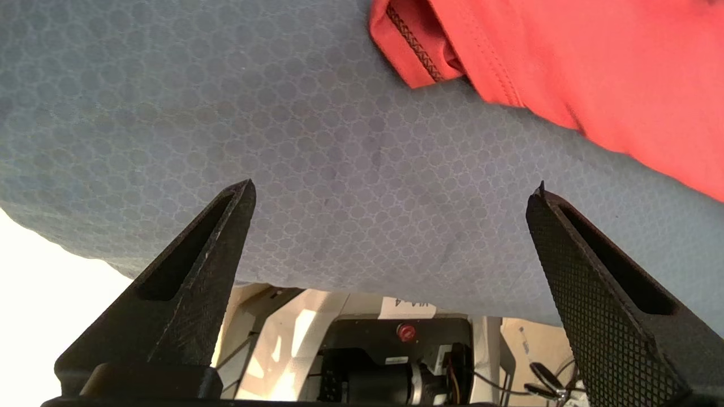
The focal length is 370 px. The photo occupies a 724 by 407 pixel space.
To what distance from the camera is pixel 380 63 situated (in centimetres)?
14.5

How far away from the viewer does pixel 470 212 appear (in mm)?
202

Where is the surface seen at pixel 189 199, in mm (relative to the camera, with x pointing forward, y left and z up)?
(145, 68, 4)

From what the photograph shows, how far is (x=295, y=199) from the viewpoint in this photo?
0.517 ft

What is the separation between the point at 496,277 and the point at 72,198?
224 millimetres

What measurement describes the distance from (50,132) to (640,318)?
181 millimetres

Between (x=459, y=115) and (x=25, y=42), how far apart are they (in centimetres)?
16.6

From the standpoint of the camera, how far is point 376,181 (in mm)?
169

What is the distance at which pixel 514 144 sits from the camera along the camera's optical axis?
0.195 metres

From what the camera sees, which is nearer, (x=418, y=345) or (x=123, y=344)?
(x=123, y=344)

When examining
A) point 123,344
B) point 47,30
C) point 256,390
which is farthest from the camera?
point 256,390

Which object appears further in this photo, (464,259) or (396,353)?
(396,353)

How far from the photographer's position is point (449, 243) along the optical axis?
20.7 cm

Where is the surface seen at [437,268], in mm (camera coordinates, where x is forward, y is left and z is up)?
(214, -45, -35)

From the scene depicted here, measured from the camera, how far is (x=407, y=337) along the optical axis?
1.883 ft

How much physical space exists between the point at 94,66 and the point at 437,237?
16.6 centimetres

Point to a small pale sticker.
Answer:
[409,306]

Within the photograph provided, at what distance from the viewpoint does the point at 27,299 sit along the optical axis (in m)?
0.576
